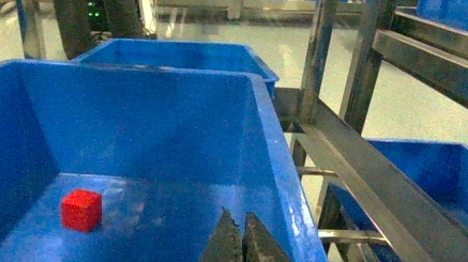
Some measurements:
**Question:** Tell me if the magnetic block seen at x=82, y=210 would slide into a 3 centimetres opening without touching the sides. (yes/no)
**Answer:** no

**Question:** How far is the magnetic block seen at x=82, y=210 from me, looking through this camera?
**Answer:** 19.8 inches

